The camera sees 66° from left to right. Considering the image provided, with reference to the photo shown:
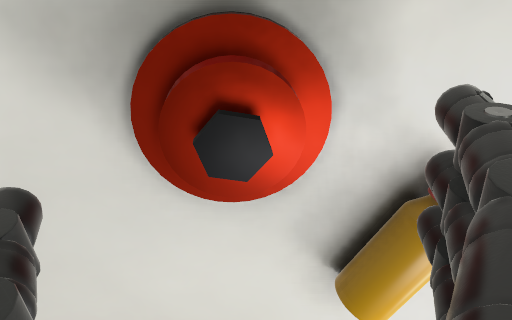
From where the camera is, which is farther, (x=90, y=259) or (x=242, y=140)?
(x=90, y=259)

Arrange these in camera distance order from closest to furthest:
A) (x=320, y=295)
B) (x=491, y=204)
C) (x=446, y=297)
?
(x=491, y=204)
(x=446, y=297)
(x=320, y=295)

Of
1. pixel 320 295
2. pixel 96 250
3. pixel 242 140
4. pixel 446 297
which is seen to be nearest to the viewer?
pixel 446 297

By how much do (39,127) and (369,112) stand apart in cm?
17.9

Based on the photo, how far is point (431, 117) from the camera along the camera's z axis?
0.220m

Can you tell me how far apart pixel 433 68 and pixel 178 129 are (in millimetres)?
136

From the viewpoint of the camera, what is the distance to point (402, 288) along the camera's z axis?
22.7 cm

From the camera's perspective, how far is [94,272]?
25.8 cm

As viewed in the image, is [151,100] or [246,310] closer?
[151,100]

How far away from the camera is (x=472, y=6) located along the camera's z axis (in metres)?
0.193

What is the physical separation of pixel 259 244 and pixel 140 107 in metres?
0.117

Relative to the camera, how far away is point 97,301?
27.1cm

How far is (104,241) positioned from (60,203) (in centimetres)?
3.6

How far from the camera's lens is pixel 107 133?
0.213 meters

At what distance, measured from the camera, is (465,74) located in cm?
20.9

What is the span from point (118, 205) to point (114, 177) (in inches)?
0.77

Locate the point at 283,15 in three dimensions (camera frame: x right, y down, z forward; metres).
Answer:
(0.013, -0.070, 0.189)

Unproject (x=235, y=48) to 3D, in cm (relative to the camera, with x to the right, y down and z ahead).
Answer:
(-1.0, -5.2, 18.4)

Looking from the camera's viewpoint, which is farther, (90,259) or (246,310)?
(246,310)

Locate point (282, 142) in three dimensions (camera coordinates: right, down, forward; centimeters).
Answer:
(1.3, -0.8, 18.6)

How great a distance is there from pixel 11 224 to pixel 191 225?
0.141m

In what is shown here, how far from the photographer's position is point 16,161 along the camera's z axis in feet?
0.712

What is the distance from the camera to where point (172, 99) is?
175 millimetres
